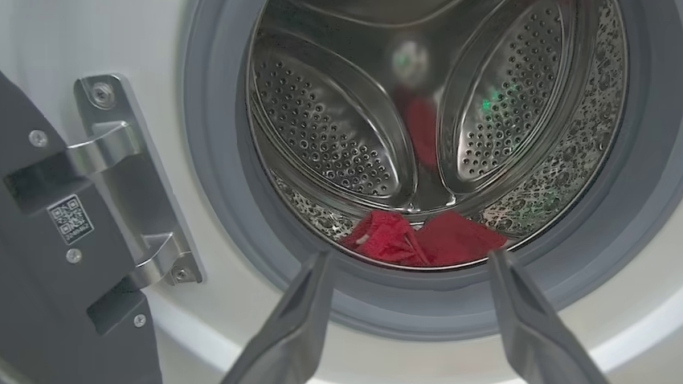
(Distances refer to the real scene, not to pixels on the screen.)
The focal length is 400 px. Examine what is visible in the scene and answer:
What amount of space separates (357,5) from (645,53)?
0.353 meters

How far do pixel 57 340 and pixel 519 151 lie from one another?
53.2cm

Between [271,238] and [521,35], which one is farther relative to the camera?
[521,35]

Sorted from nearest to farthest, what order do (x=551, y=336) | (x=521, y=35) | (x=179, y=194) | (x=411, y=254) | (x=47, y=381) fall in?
(x=551, y=336), (x=47, y=381), (x=179, y=194), (x=411, y=254), (x=521, y=35)

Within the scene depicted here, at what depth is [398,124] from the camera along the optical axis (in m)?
0.577

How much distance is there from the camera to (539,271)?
29.2cm

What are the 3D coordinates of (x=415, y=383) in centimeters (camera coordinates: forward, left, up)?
(32.6, -6.2, -16.1)

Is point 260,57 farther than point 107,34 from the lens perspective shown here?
Yes

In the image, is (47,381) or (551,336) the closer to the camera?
(551,336)

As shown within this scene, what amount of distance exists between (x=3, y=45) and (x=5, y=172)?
68 mm

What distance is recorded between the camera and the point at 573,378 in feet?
0.188

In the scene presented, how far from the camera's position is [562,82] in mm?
494

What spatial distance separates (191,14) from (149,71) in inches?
1.49

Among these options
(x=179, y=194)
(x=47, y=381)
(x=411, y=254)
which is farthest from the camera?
(x=411, y=254)

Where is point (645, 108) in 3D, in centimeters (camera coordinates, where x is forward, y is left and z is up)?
(22.9, -19.6, 5.4)

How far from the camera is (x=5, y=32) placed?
0.192 metres

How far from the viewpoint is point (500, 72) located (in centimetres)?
50.1

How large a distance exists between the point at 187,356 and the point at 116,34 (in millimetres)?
207

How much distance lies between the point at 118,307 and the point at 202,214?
65mm

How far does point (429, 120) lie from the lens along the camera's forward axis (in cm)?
56.0

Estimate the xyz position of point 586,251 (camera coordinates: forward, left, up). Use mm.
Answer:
(268, -179, -45)

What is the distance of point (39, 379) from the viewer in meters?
0.175

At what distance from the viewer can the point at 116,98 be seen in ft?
0.724
